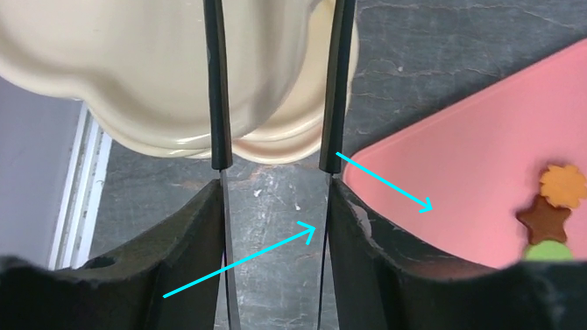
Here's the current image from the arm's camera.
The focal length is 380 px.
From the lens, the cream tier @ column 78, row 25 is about 19.1 centimeters away.
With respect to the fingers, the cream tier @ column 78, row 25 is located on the left.
